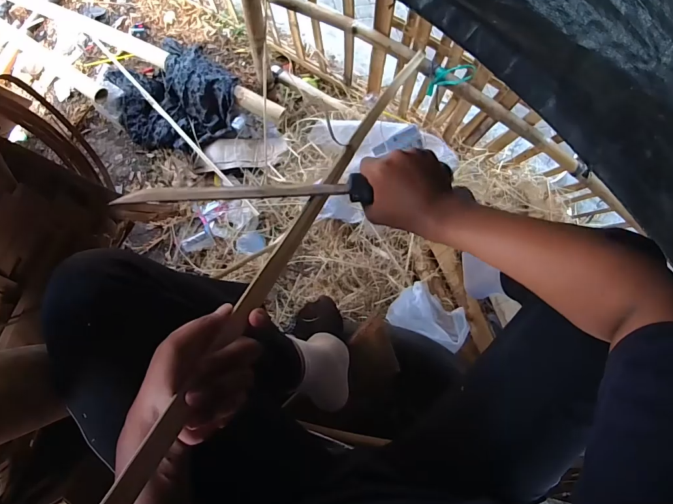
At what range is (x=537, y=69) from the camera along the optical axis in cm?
55.8

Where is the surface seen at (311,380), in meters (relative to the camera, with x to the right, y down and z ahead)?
(-0.036, 0.198, 0.591)

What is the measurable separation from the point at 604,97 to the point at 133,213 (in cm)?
80.3

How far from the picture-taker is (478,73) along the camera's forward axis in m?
0.788

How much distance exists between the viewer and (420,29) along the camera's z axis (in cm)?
75.8

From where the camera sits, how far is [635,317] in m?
0.264

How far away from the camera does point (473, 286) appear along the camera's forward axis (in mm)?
841

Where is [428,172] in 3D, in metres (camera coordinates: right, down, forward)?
(0.100, -0.084, 0.416)

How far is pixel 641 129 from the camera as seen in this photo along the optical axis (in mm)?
499

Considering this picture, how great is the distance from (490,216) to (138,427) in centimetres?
38.5

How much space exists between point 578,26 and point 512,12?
0.330ft

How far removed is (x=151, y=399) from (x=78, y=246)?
0.251 m

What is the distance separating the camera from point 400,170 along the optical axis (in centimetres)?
41.0

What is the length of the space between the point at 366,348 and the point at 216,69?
96.8cm

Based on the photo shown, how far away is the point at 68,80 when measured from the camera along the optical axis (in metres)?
1.200

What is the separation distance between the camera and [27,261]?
360 millimetres

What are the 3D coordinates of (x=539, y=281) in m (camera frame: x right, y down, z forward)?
(0.199, 0.035, 0.358)
